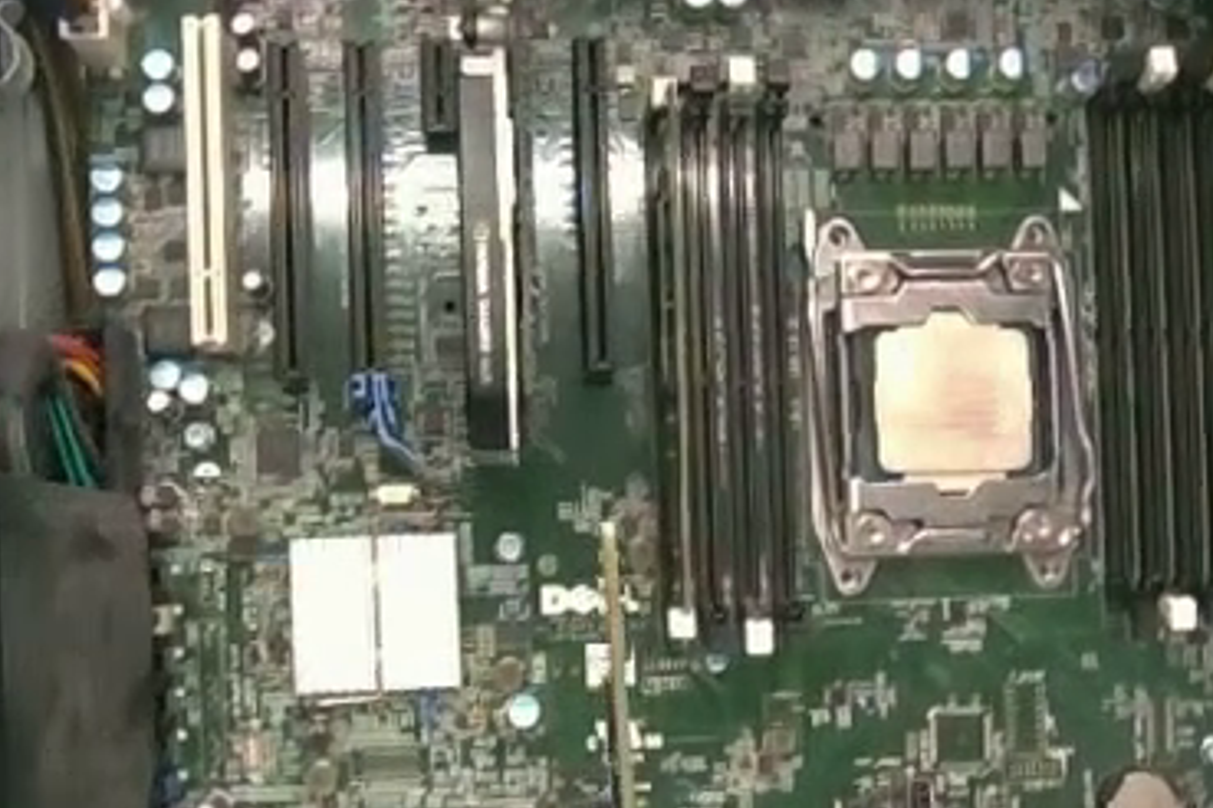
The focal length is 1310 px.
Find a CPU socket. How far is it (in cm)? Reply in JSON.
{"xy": [948, 425], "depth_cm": 35.3}
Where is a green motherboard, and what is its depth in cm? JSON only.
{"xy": [787, 224], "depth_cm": 35.8}
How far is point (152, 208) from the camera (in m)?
0.35
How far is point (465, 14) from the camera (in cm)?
35.3
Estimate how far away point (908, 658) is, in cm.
36.0
